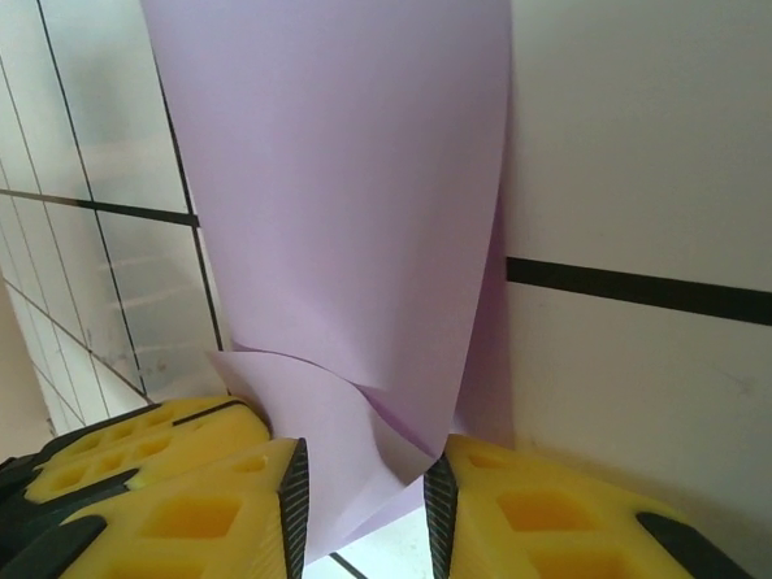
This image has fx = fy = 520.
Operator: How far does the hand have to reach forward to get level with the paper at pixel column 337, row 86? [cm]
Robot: Roughly 3.3 cm.
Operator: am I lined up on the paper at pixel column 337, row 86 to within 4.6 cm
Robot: no
